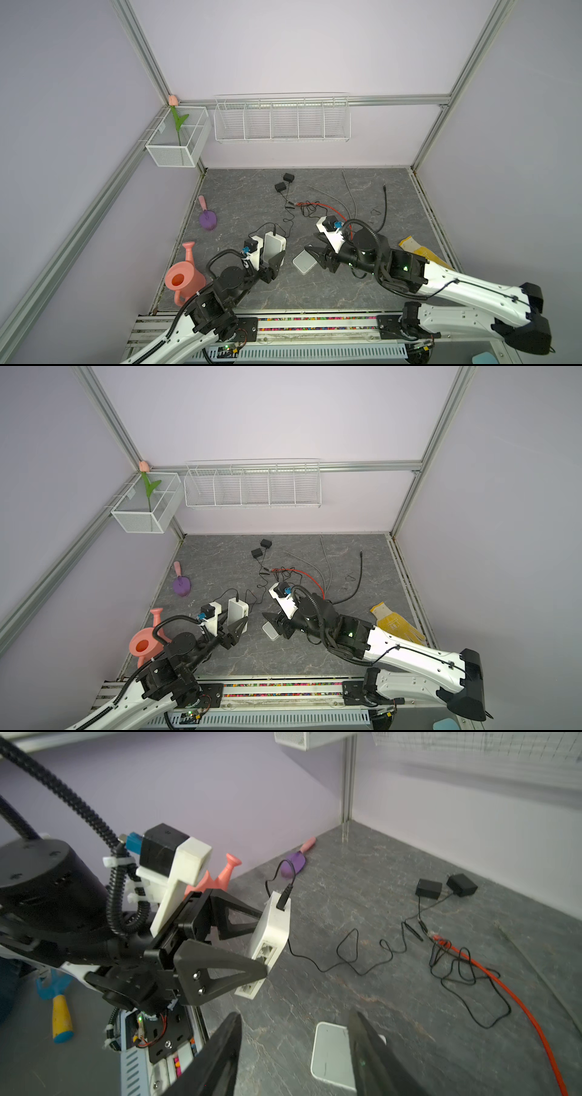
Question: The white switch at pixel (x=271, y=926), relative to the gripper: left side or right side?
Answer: Left.

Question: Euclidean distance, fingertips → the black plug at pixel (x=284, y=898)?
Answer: 0.132 m.

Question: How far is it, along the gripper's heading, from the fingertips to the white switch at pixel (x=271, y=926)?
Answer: 0.097 m.

